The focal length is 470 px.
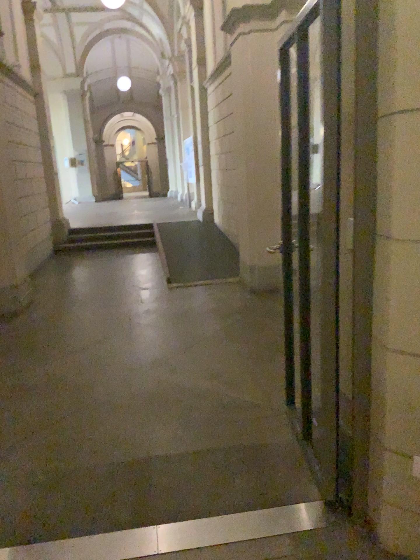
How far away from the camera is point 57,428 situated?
109 inches

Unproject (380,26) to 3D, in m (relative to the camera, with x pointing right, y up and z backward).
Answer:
(0.56, 0.81, -1.52)

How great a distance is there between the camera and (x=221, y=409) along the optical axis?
9.55ft

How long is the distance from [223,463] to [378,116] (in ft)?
5.81

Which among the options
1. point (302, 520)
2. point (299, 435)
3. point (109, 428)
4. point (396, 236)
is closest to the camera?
point (396, 236)

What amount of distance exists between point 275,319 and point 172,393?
1.70m

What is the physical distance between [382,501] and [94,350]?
2738 millimetres

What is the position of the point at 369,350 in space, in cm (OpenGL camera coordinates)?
(63, -30, -183)

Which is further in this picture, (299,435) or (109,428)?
(109,428)

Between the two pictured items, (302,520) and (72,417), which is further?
(72,417)

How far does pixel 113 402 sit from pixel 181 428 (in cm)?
59

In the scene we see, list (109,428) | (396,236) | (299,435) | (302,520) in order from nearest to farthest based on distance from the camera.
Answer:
(396,236)
(302,520)
(299,435)
(109,428)

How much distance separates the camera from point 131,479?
229 cm

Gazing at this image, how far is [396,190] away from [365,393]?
0.97 meters

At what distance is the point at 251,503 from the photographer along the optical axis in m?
2.10

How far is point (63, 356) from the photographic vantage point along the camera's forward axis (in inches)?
152

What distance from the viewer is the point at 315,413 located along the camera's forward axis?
273 cm

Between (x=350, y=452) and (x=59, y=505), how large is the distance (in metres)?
1.33

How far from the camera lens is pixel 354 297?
7.31ft

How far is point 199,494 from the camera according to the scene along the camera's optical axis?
7.10ft

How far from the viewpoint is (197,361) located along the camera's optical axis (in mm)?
3678

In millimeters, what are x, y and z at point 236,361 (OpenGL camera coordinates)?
(213, -682, -3645)
